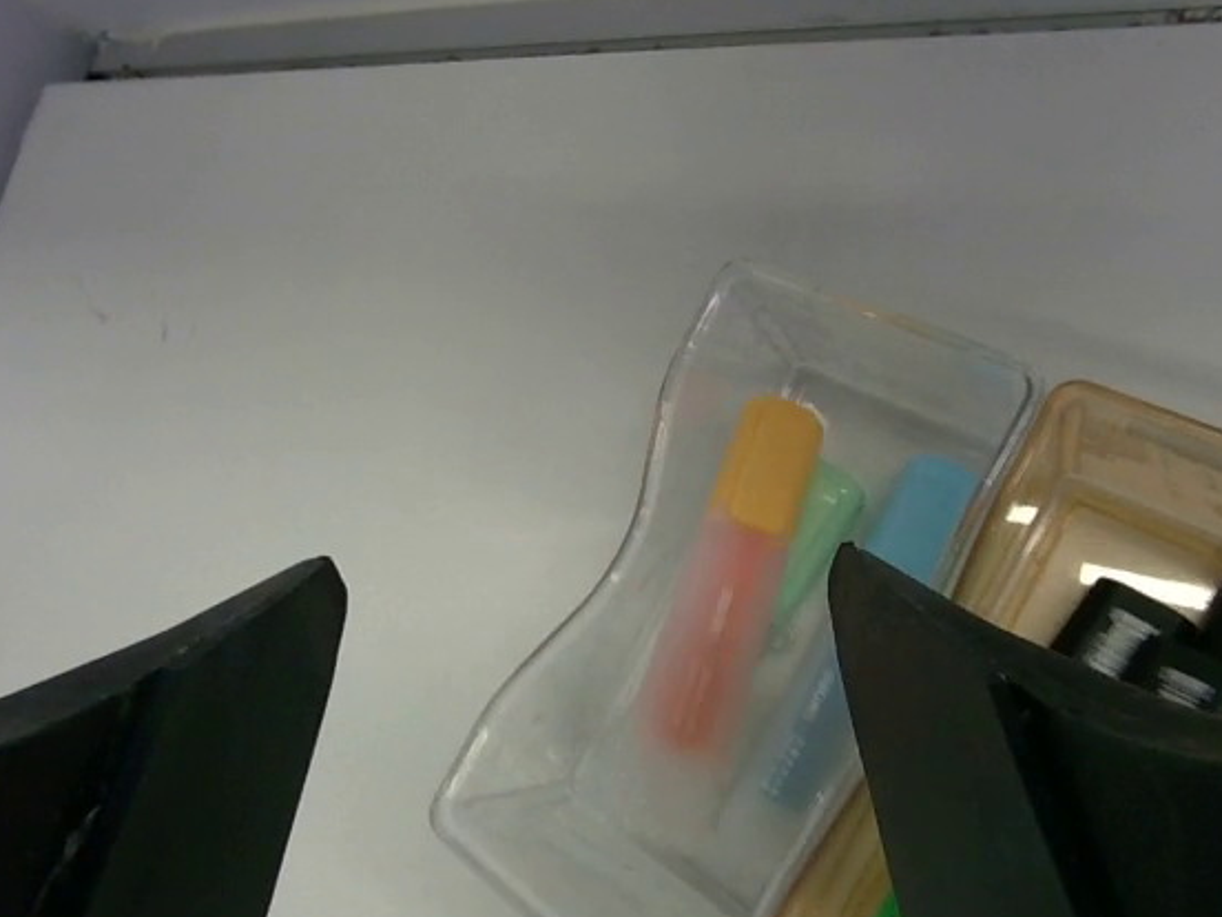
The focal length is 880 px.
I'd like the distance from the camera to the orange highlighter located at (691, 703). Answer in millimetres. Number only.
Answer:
247
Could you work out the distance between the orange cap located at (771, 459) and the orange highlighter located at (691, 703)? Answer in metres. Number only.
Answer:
0.073
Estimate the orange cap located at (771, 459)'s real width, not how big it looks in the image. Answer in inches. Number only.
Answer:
0.9
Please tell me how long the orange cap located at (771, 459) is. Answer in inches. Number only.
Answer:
1.4
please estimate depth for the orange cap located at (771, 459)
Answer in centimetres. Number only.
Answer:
23.4
